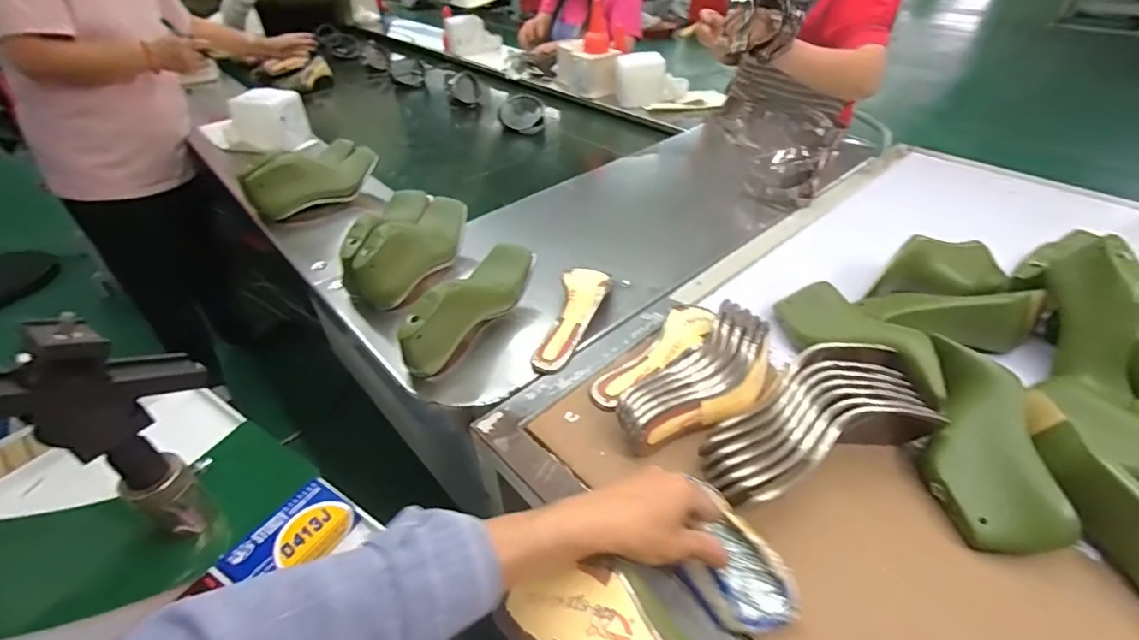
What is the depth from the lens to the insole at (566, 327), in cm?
68.8
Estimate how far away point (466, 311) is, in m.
0.65
